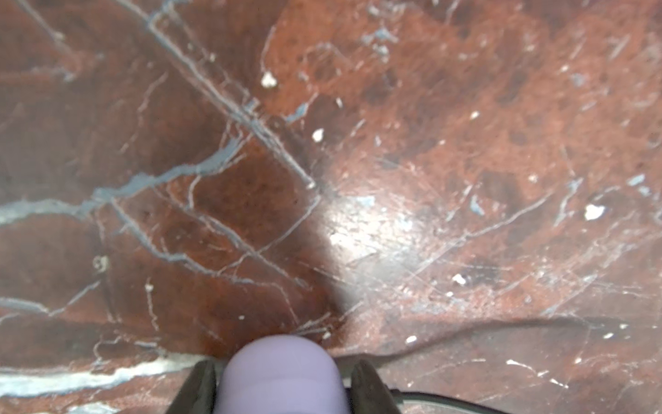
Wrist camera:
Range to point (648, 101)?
8.9 cm
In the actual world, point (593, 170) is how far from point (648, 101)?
1.8 cm
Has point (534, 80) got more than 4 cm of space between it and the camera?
yep
